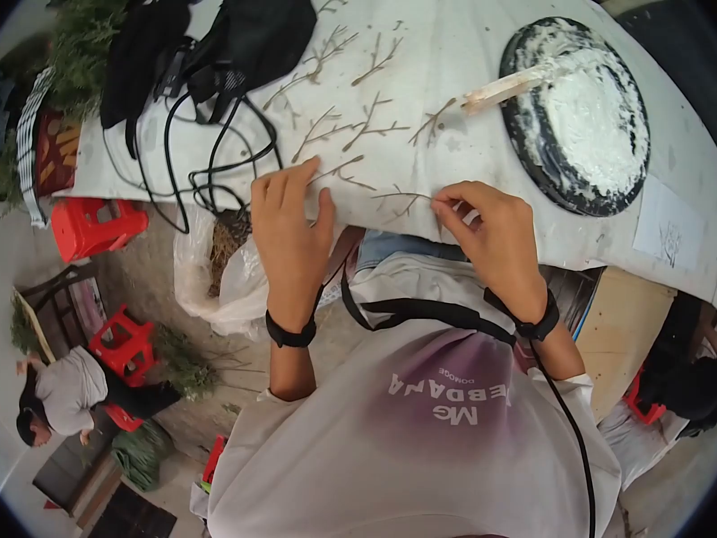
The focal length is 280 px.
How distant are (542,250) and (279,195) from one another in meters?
0.34

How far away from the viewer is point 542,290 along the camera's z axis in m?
0.24

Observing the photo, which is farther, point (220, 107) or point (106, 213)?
point (106, 213)

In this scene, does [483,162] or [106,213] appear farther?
[106,213]

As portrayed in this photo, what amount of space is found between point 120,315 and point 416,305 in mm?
2156

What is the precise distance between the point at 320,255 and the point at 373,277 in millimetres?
173

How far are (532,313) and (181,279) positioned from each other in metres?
0.81

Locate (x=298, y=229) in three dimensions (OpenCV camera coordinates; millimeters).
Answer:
(-57, -38, 257)

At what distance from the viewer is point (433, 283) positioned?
16.54 inches

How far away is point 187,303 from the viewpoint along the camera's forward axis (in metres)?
0.68

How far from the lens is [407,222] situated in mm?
329

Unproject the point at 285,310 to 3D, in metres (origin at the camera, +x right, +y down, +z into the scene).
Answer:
(-0.079, 0.045, 0.290)

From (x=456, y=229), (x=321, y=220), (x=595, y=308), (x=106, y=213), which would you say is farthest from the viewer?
(x=106, y=213)

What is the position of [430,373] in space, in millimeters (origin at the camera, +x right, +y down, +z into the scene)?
(79, 113, 277)

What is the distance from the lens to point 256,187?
0.27 meters

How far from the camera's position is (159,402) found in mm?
1576

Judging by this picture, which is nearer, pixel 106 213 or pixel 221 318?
pixel 221 318

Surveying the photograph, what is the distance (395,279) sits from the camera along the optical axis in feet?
1.40

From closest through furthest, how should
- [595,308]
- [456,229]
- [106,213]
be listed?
[456,229] → [595,308] → [106,213]

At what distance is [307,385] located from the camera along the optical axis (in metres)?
0.36

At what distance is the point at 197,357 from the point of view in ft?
4.99

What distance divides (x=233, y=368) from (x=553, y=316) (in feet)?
5.47

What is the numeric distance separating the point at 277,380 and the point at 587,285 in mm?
1326
